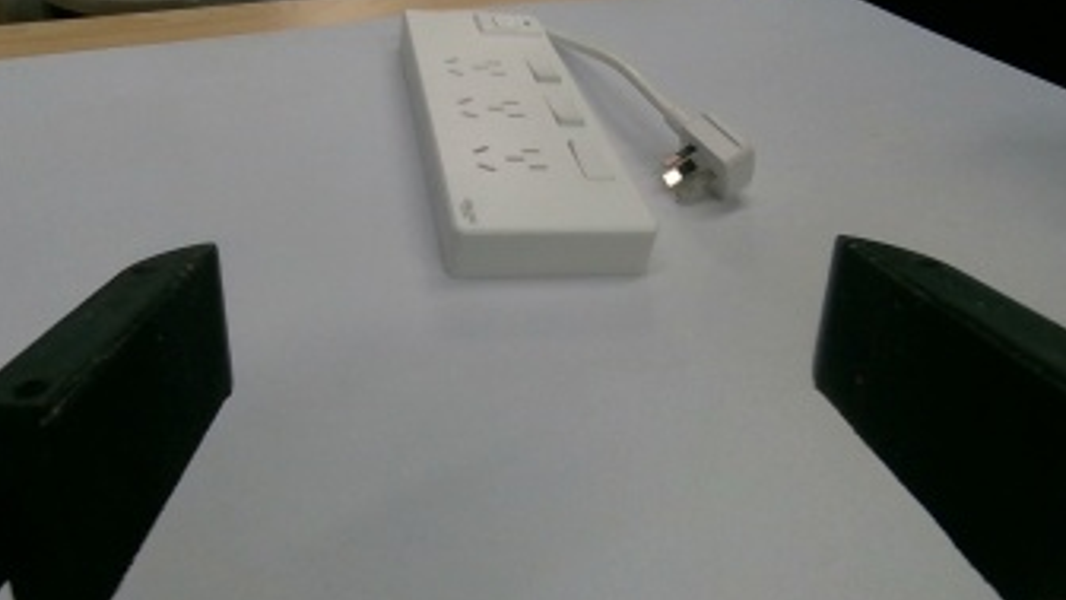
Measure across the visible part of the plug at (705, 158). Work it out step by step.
Physical span ~ 3.7 cm
Edges: (671, 158), (753, 158)
Span in the image = 753 - 671 = 82 px
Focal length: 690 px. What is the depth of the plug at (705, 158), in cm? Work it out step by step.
Distance = focal length * physical span / span in the image = 690 * 3.7 / 82 = 31.1 cm
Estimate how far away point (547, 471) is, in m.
0.211
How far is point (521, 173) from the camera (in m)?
0.295
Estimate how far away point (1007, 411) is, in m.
0.069
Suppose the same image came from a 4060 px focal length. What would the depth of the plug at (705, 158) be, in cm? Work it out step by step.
Distance = focal length * physical span / span in the image = 4060 * 3.7 / 82 = 183.2 cm
